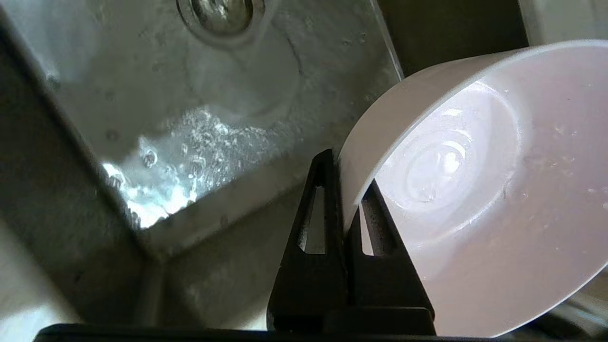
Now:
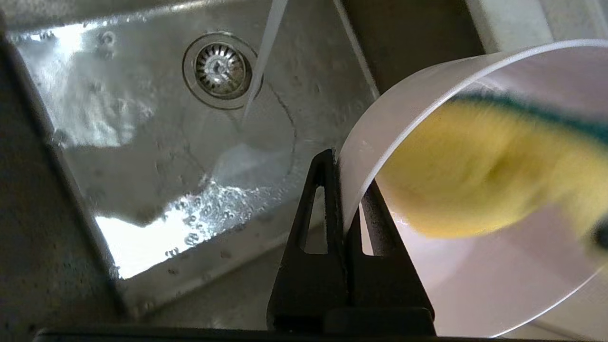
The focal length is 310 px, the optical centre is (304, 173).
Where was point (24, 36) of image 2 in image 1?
out of view
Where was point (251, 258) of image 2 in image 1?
[265, 202]
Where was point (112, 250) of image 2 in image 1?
[127, 200]
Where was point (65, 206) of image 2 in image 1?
[74, 159]
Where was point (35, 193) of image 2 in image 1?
[45, 145]
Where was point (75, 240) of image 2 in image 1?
[92, 192]
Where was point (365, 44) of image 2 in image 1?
out of view
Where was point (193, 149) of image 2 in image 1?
[196, 93]
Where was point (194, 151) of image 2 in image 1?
[198, 95]
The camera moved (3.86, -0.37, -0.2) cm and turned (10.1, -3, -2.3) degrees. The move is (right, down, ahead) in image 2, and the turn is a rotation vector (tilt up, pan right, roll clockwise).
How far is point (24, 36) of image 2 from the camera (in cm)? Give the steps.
Same point in image 1: out of view, so can't triangulate
Depth ≈ 38.0 cm
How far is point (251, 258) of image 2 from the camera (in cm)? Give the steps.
Same point in image 1: (265, 202)
Lens distortion: small
With the camera's turn undone = (265, 202) rotated by (-10.1, 3, 2.3) degrees = (278, 257)
Shift in x = 278 - 251 = 27 px
Pixels from centre = 278 - 304 = -26 px
Depth = (focal length · move right - pixels from centre · move ahead) / shift = (310 · 3.86 - (-26) · (-0.2)) / 27 = (1196.6 - 5.2) / 27 = 1191.4 / 27 = 44.1 cm
